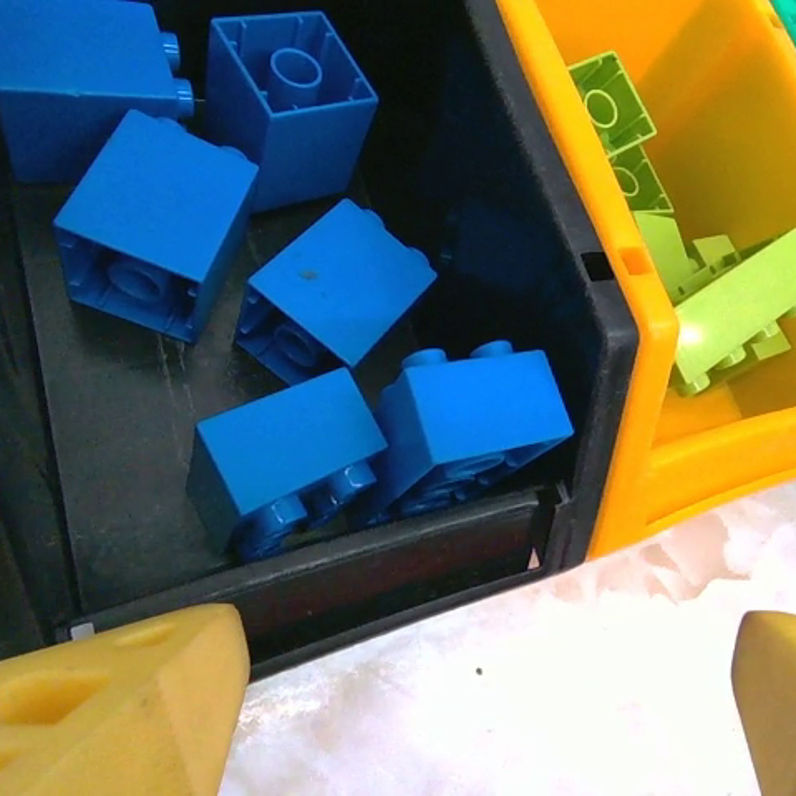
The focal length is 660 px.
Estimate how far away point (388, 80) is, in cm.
18.3
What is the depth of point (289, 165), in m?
0.17
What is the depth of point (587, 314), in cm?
13.4
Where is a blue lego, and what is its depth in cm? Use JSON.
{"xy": [151, 224], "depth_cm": 14.3}
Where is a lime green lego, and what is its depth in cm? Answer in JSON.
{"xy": [622, 123], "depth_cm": 22.3}
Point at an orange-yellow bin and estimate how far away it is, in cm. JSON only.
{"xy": [755, 165], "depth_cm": 22.7}
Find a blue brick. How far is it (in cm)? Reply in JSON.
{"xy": [347, 281], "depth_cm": 16.0}
